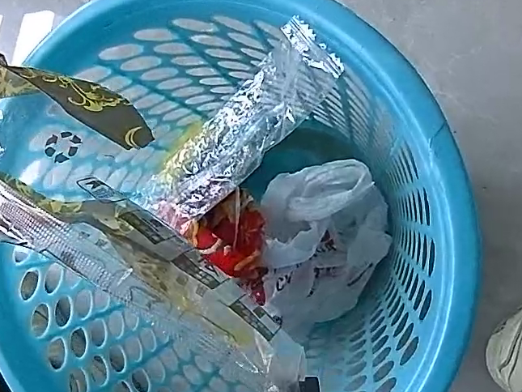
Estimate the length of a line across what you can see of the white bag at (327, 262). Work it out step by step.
Real size ~ 12.4 cm
Edges: (322, 165), (330, 320)
Size in the image = sqrt((330 - 322)**2 + (320 - 165)**2) = 155 px
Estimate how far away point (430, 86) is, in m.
0.413
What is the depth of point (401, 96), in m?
0.186
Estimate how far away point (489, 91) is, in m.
0.402
